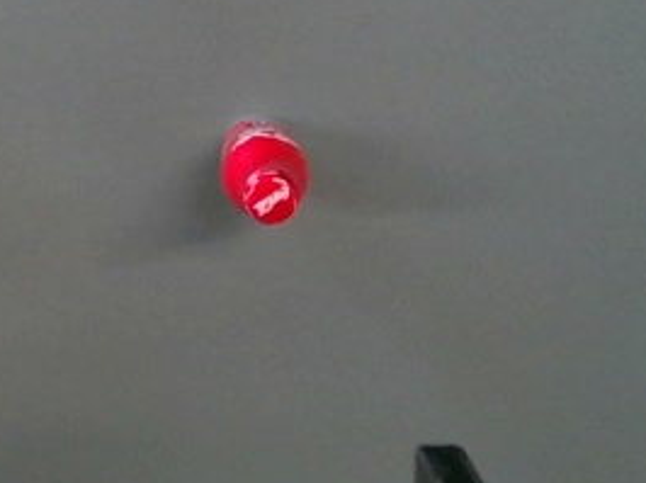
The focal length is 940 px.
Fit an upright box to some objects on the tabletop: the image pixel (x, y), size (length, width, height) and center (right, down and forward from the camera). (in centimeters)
- red bottle: [263, 168], [4.9, 4.7, 16.1], [-4.0, -5.0, 59.3] cm

